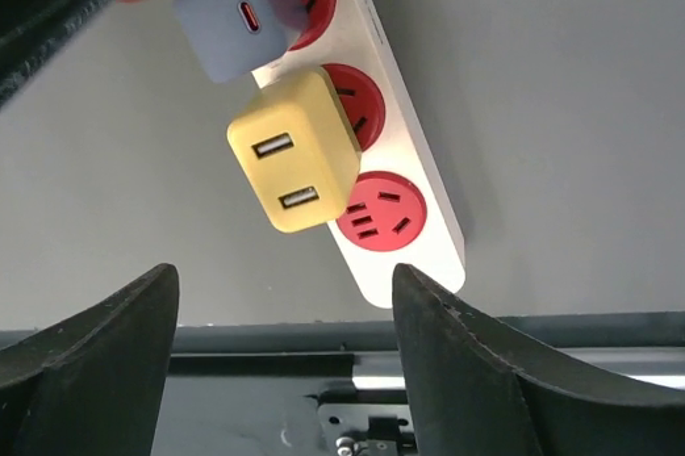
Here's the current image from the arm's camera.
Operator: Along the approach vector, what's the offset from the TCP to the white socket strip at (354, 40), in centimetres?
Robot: 7.6 cm.
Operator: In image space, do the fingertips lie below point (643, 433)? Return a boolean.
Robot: False.
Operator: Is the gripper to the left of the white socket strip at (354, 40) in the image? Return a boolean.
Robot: True
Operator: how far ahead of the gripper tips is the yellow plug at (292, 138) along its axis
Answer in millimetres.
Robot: 28 mm.
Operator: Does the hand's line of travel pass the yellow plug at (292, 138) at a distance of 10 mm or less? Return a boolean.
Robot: False
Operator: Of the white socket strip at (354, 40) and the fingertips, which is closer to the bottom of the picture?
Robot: The fingertips.
